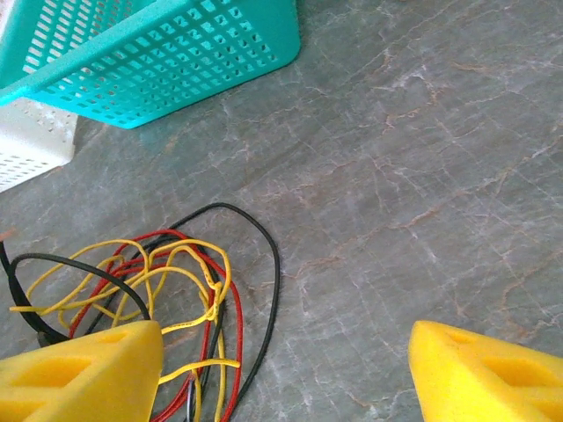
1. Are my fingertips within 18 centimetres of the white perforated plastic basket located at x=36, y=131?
nope
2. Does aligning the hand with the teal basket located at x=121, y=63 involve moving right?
nope
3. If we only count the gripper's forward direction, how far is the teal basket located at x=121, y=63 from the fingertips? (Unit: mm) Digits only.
191
